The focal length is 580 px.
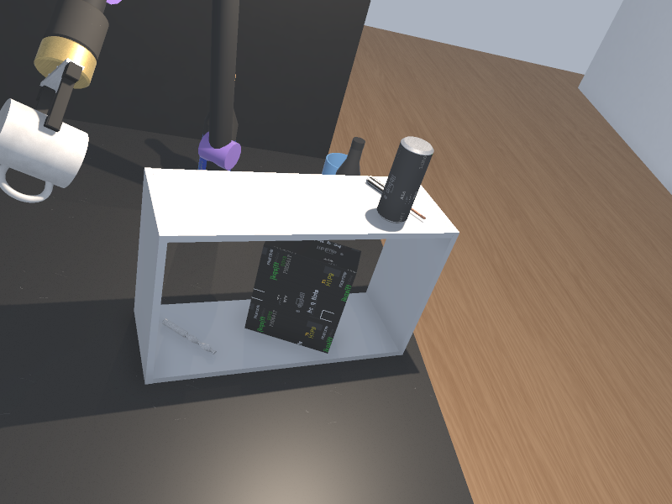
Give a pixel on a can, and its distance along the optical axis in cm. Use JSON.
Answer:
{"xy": [405, 179], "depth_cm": 89.8}

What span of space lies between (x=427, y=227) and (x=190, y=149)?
2.782 ft

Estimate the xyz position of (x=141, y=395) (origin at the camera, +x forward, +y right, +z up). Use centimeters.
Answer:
(92.9, -30.9, -22.8)

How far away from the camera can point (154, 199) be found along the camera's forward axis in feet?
2.735

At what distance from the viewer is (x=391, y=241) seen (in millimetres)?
1159

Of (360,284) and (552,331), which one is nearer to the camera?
(360,284)

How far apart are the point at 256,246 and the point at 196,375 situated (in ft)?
1.319

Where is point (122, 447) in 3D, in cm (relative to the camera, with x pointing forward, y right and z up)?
(85.1, -31.1, -28.4)

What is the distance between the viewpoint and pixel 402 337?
1.130 meters

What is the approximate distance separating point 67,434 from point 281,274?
15.87 inches

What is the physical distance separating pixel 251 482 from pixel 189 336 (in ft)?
0.938

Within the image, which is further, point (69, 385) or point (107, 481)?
point (69, 385)

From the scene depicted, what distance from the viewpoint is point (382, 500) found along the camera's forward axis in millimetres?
891

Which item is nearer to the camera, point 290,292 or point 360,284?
point 290,292

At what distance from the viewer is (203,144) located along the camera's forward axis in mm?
1251

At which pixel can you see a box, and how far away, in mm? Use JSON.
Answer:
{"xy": [301, 291], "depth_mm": 1014}

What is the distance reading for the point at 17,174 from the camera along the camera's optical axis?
1.295 meters

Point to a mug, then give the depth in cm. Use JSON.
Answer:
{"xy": [38, 149], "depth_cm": 75.6}

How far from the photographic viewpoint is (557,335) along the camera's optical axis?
2.576 metres

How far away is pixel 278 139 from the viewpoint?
204.4 centimetres
